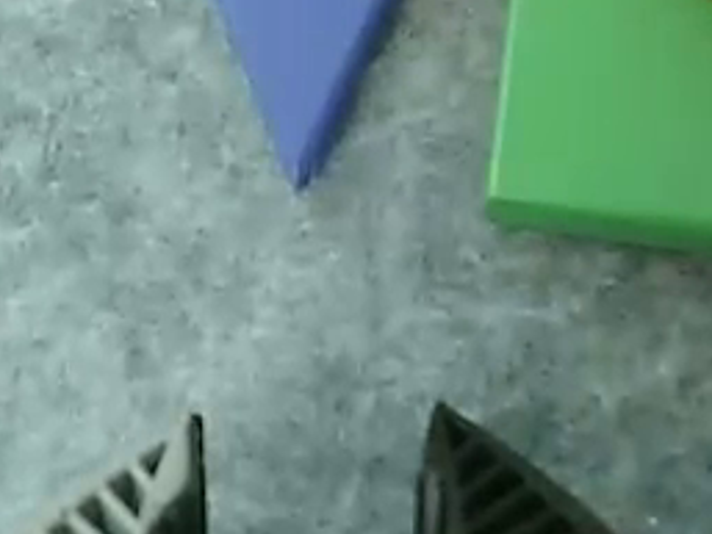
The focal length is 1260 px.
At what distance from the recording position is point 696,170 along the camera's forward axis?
141 mm

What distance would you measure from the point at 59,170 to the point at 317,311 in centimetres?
3.6

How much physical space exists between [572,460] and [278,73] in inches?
2.19

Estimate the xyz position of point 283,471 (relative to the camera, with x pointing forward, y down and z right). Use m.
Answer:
(0.142, 0.023, -0.008)

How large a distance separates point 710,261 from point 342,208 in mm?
43

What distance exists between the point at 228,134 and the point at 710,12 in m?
0.06

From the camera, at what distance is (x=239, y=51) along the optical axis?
5.80 inches

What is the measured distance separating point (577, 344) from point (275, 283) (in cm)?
3.5

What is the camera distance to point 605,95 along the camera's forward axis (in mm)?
143

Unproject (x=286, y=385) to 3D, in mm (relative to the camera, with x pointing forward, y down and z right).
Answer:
(144, 14, -8)

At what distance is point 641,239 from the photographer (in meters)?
0.14

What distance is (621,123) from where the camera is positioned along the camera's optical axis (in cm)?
14.2

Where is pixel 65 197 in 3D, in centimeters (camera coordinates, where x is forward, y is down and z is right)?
(15.0, -0.8, -3.5)

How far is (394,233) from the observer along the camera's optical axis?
148mm

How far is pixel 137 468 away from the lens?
0.377ft

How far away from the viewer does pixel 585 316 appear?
5.72 inches

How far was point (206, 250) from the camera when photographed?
0.15 m
